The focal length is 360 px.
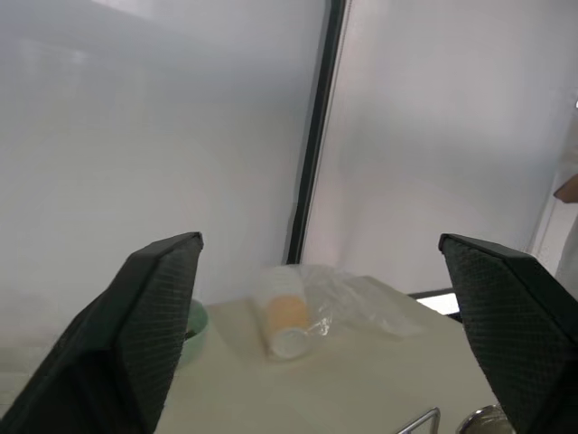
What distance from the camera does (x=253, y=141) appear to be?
82.1 centimetres

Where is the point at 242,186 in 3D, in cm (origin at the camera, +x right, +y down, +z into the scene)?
(-10.8, -7.2, 83.5)

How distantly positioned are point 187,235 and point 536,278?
82mm

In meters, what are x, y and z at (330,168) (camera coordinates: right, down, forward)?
(0.113, -0.135, 0.983)

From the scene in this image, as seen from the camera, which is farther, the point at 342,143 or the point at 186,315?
the point at 342,143

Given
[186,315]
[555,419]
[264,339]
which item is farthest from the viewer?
[264,339]

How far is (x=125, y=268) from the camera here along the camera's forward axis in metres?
0.074

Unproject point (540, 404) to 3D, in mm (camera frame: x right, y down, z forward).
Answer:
(46, 34, 64)

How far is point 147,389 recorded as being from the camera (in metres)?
0.068

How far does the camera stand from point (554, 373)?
2.39 inches

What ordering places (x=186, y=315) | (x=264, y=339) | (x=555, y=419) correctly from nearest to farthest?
(x=555, y=419)
(x=186, y=315)
(x=264, y=339)

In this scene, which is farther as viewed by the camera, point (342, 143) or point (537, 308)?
point (342, 143)

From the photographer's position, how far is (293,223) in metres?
0.970

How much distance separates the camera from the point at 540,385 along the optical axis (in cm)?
6.4

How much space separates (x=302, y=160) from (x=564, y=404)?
0.877m

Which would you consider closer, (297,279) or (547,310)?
(547,310)

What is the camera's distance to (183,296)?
0.292ft

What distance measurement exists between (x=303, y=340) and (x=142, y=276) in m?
0.456

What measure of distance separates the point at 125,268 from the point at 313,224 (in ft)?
3.104

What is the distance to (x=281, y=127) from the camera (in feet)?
2.797

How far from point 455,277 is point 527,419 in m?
0.036

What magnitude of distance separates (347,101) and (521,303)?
930 mm

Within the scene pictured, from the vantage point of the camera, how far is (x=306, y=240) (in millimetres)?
1015
